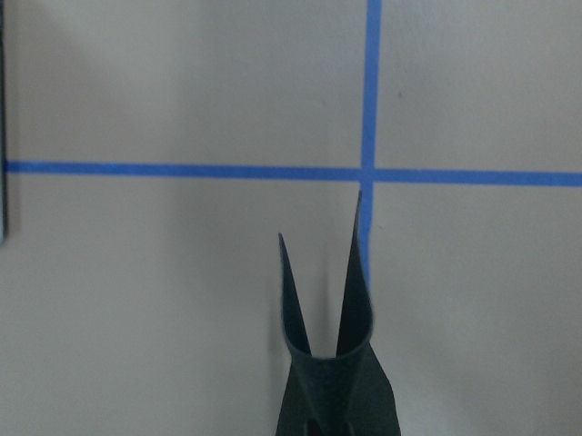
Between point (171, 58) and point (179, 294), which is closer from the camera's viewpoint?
point (171, 58)

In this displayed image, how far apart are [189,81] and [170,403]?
265 mm

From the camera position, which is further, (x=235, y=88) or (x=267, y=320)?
(x=267, y=320)

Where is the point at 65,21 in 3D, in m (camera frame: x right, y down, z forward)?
(-0.174, -0.151, 0.322)

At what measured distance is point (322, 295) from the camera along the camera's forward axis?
1.072ft

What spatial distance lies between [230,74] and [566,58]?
0.765ft

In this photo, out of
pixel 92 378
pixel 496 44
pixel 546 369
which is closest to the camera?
pixel 496 44

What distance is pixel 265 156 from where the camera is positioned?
31.8cm

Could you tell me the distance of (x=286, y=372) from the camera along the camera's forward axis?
0.339 metres

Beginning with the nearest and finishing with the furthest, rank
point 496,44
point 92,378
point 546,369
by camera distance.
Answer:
point 496,44 < point 546,369 < point 92,378

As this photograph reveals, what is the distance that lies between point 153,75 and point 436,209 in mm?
235

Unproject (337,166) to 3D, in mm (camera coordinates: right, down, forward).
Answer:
(35, -37, 312)

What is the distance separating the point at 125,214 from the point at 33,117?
0.354 feet

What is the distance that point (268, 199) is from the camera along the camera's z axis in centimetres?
32.2

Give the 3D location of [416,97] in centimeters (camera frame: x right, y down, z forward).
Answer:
(8.9, -8.5, 29.8)

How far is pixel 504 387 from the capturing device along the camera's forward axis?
1.045 ft

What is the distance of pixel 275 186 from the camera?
1.049ft

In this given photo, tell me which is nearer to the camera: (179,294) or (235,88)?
(235,88)

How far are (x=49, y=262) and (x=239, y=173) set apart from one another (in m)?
0.180

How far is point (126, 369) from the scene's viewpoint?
1.166 ft

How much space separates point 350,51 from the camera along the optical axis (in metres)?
0.300

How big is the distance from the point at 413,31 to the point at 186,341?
29.3cm

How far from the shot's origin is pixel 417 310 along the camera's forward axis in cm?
31.9
